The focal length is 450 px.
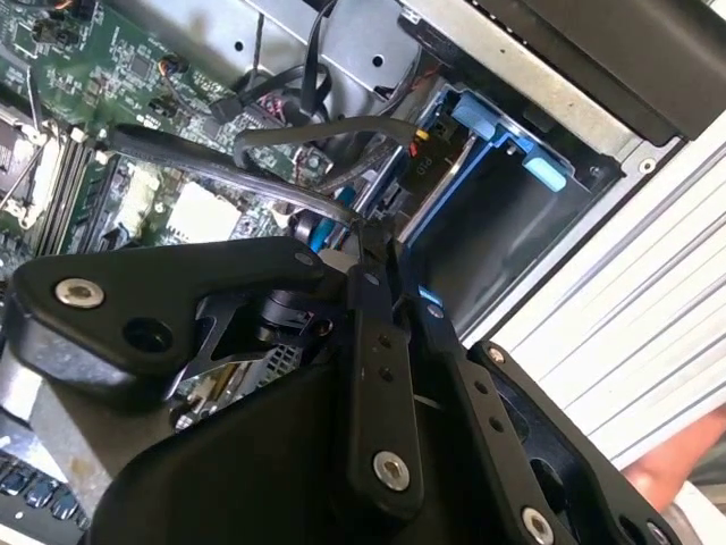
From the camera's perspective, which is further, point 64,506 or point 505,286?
point 64,506

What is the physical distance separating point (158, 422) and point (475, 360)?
7.4 cm

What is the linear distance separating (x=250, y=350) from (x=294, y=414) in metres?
0.031

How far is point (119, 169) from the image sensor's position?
1.094 ft

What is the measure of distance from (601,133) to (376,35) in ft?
0.365

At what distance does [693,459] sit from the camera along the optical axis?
0.507 metres

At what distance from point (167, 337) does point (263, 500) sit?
2.9 centimetres

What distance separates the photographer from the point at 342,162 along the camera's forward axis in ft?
1.026

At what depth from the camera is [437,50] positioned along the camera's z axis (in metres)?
0.165

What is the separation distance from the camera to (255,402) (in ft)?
0.242

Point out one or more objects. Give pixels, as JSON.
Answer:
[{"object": "flat black cable", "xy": [243, 176]}]

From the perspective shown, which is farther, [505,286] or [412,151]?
[505,286]

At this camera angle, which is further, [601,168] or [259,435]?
[601,168]

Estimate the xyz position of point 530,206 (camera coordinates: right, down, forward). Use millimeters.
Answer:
(82, -32, 217)

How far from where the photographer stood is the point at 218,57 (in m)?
0.302

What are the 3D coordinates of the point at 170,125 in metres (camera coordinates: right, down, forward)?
(-0.134, -0.103, 0.314)

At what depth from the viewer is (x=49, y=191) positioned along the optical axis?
345 millimetres

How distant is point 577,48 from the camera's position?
135 mm
